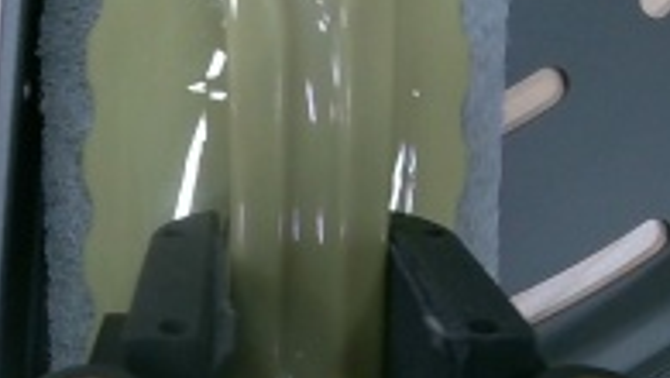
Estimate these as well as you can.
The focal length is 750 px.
Distance (the sponge at (x=273, y=108), point (x=417, y=63)) - 0.9 inches.
measured depth of point (x=300, y=252) - 3.6 inches.
sensor-to-sponge at (x=273, y=108) distance - 3.5 inches.
distance camera to point (x=314, y=101) - 3.6 inches.
camera depth of point (x=317, y=194) - 3.6 inches.
depth to point (x=417, y=63) - 4.0 inches.
sensor-to-point (x=517, y=328) distance - 3.1 inches.
point (x=517, y=328) distance from point (x=317, y=194) - 1.1 inches.
